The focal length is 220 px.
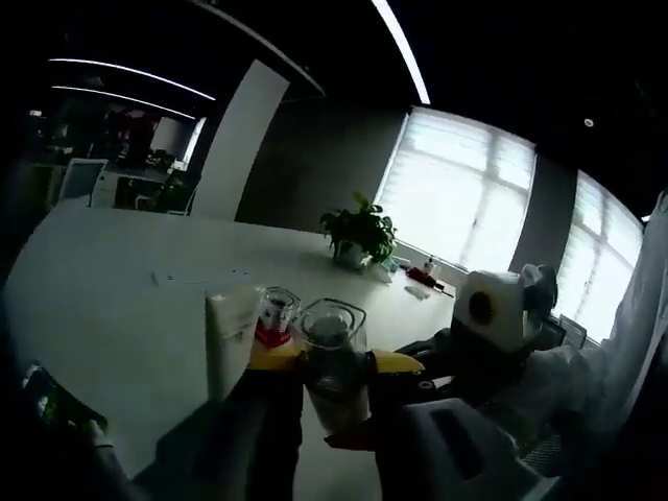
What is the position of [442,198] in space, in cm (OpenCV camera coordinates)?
(119.3, -59.6, 227.9)

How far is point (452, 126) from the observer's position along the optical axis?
216.4 centimetres

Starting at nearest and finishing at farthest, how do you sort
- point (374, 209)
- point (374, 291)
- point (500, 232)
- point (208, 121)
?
point (374, 291) < point (374, 209) < point (500, 232) < point (208, 121)

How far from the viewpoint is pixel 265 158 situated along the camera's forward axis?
350.4cm

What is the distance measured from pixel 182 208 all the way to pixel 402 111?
111.26 inches

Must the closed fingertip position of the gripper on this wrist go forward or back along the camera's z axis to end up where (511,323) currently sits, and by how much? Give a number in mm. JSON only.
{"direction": "back", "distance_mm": 18}

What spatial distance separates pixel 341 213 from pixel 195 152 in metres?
2.627

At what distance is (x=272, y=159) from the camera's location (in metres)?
3.425

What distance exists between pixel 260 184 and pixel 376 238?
10.188 feet

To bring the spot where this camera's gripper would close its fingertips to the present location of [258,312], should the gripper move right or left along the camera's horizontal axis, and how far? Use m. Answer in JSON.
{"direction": "left", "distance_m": 0.065}

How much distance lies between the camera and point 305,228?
3.065 m

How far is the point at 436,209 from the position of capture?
231.8 centimetres

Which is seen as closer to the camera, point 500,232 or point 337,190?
point 500,232

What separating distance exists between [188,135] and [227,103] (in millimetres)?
3450

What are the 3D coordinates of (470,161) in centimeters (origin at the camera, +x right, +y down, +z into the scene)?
(154.4, -104.6, 208.1)

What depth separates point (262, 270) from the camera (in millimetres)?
657

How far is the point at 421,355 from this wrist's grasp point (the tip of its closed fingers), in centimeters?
9.0

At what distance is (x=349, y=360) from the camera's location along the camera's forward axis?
0.089 metres

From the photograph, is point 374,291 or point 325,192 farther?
point 325,192

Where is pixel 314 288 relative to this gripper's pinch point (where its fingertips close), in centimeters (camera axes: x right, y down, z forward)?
(-7.0, 6.8, 55.9)

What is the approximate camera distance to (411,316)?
0.734 meters

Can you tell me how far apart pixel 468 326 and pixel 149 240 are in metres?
0.768

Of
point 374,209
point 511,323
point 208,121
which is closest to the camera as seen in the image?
point 511,323

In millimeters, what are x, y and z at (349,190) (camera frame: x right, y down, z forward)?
(145, -779, 2769)

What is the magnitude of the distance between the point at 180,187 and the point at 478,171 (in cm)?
316.4

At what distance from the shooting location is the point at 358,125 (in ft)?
8.917

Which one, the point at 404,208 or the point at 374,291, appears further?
the point at 404,208
